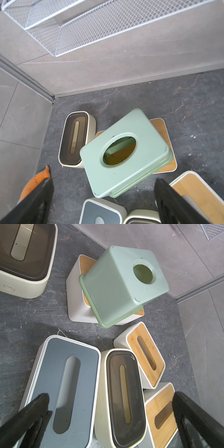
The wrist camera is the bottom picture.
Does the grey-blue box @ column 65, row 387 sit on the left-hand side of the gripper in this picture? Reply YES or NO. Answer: YES
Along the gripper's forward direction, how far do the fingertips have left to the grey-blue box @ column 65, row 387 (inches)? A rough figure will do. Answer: ~4 in
